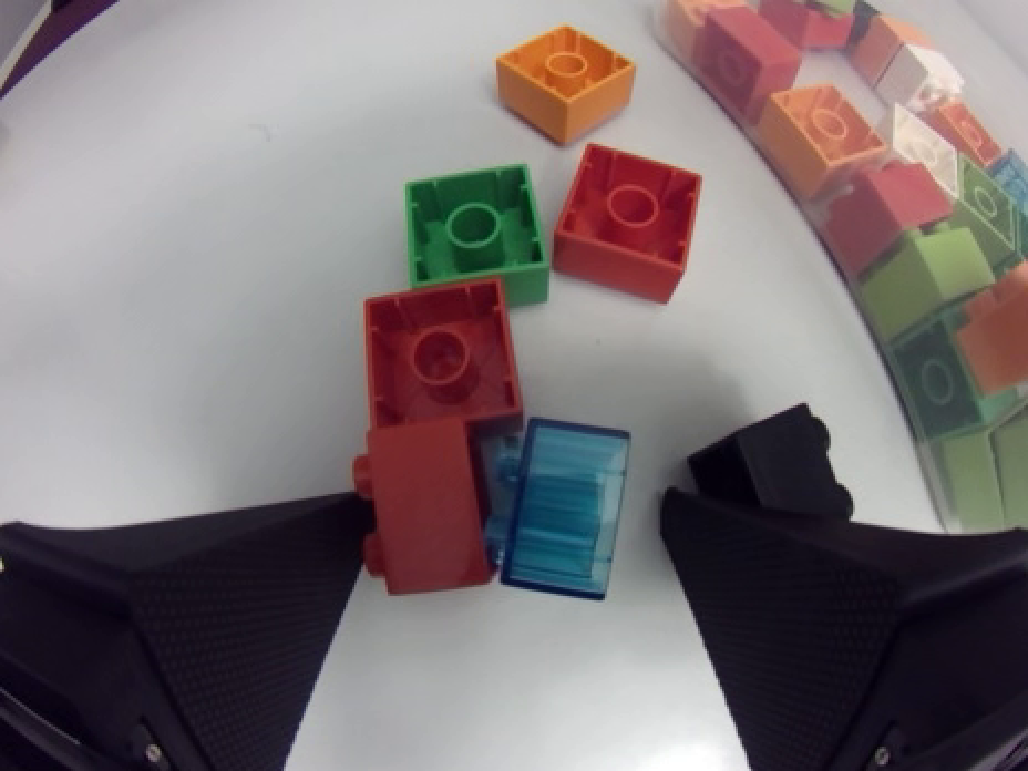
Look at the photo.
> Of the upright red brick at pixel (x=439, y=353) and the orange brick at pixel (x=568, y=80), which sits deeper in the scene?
The orange brick
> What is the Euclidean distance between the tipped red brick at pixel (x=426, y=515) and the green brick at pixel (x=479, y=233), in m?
~0.073 metres
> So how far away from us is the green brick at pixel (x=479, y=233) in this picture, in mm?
~126 millimetres
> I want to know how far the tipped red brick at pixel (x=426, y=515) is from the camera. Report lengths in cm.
~8.7 centimetres
